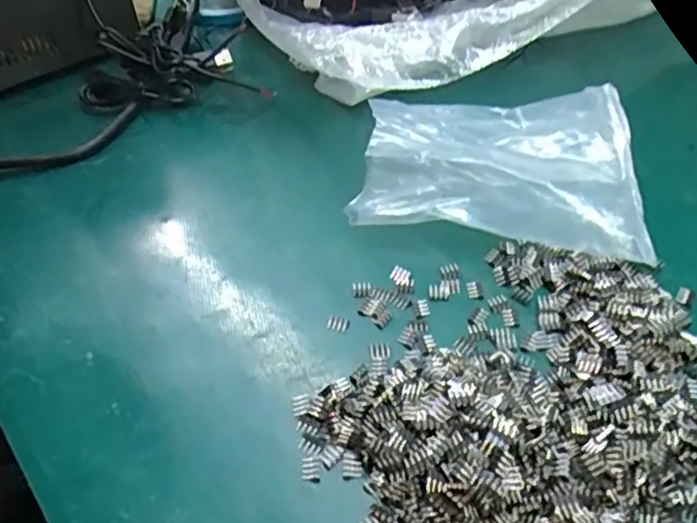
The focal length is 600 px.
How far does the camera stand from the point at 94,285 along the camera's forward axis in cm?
32.1

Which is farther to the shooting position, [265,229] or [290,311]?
[265,229]

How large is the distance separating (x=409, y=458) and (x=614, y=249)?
159 millimetres

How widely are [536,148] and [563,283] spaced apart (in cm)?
8.7

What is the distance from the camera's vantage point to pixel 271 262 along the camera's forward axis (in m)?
0.330

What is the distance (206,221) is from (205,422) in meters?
0.132

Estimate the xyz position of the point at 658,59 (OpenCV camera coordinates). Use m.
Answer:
(0.257, -0.167, 0.496)

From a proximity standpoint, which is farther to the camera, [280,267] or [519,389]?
[280,267]

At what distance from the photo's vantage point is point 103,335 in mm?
297

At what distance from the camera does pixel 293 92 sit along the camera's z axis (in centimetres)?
44.7

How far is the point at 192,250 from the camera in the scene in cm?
33.4

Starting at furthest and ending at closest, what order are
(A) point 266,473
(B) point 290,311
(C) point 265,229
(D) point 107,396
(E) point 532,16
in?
(E) point 532,16, (C) point 265,229, (B) point 290,311, (D) point 107,396, (A) point 266,473

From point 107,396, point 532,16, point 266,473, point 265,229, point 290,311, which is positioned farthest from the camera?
point 532,16

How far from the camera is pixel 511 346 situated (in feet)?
0.925

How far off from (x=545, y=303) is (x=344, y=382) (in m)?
0.107

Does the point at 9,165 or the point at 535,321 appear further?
the point at 9,165

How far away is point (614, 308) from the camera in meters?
0.276

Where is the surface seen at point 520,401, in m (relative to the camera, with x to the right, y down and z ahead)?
(0.072, 0.058, 0.250)

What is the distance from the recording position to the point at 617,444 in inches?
9.20

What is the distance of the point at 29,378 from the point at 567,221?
28.4cm

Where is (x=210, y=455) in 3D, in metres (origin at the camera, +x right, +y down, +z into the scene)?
(-0.058, 0.082, 0.254)

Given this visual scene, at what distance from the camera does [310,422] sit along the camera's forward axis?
0.260 meters

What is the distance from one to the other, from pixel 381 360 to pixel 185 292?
110mm
